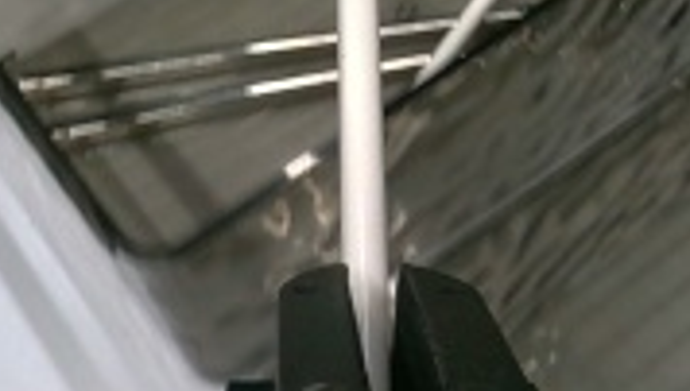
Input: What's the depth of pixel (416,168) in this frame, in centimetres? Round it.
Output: 20 cm
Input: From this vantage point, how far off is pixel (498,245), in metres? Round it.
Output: 0.17 m
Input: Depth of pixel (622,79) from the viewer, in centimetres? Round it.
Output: 25 cm
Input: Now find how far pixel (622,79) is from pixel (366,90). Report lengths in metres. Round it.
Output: 0.15 m
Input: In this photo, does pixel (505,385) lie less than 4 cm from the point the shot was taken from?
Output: no
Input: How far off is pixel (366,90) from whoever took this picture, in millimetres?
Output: 117 mm
